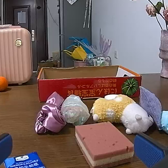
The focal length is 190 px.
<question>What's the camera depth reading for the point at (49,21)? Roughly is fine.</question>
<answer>about 4.8 m</answer>
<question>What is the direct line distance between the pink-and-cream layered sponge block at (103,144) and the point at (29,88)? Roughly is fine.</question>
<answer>about 0.5 m</answer>
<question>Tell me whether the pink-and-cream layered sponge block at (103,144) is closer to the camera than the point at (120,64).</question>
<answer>yep</answer>
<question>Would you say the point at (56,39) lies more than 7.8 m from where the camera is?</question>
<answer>nope</answer>
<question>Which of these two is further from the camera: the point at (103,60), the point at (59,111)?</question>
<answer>the point at (103,60)</answer>
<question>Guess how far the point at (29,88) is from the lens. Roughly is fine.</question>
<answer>about 0.7 m</answer>
